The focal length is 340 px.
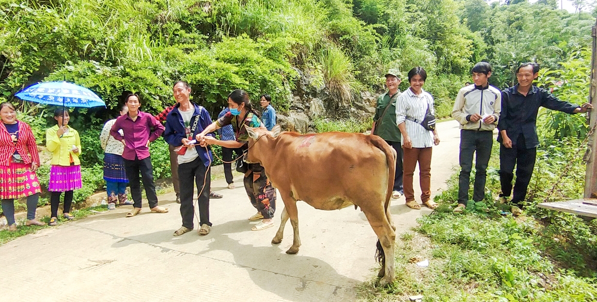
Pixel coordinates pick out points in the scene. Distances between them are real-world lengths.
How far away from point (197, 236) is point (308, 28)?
9.03m

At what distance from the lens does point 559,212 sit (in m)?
4.36

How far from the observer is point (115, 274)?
3.44m

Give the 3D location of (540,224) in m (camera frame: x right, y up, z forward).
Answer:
(3.13, -0.95, 4.24)

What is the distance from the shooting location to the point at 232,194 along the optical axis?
6517mm

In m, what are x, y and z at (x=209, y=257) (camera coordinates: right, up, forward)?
(-0.98, -1.19, 3.76)

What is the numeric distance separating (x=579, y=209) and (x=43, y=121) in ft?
27.3

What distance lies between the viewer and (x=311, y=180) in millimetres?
3295

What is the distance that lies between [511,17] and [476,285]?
32.5 m

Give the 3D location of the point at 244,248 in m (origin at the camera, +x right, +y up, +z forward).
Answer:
(-0.63, -1.15, 4.00)

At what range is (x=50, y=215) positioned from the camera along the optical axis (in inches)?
215

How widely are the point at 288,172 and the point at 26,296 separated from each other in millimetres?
2612

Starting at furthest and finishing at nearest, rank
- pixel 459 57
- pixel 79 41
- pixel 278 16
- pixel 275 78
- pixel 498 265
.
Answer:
pixel 459 57 → pixel 278 16 → pixel 275 78 → pixel 79 41 → pixel 498 265

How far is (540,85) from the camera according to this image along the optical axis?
7523 mm

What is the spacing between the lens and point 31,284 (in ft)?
10.9

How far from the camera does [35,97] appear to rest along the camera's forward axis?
17.8ft

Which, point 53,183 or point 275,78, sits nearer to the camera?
point 53,183

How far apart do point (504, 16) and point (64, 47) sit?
34256mm

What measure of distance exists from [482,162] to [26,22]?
334 inches

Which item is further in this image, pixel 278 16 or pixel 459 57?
pixel 459 57

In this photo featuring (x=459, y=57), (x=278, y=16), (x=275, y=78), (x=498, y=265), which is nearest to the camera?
(x=498, y=265)

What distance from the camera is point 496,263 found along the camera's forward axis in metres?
3.00

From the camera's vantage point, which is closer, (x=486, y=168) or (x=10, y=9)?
(x=486, y=168)
